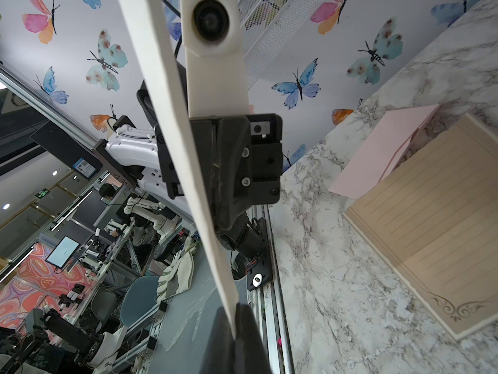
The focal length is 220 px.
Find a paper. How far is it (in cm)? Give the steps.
Pixel: (382, 150)
Endpoints: (347, 196), (414, 107)
Apparent span = sqrt((414 - 347)**2 + (196 - 107)**2) = 111 px
Physical span ~ 22.0 cm
Distance from the camera = focal length * physical span / apparent span = 220 * 22.0 / 111 = 43.6 cm
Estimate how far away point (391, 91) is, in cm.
54.1
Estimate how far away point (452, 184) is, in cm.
28.3
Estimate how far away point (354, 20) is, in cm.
58.5
